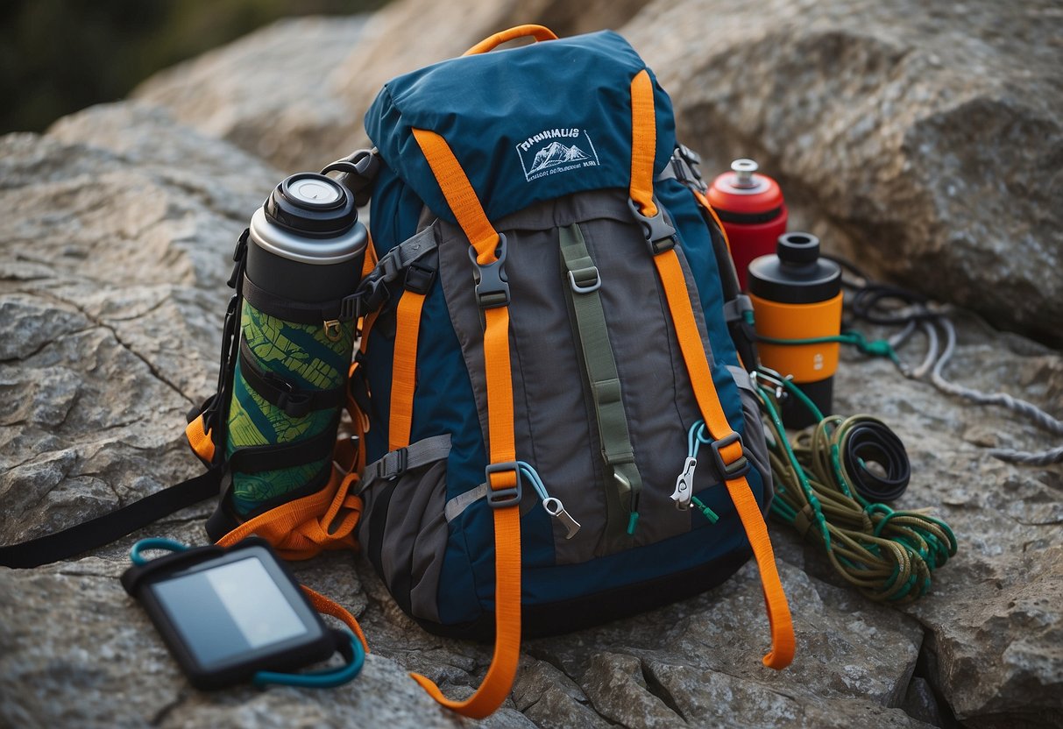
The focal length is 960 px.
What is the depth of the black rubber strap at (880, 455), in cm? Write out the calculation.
Edge pixels: (873, 418), (873, 503)
Physical span: about 27.3 cm
Span in the image = 503 - 418 = 85 px
Distance = focal length * physical span / span in the image = 960 * 27.3 / 85 = 308.3 cm
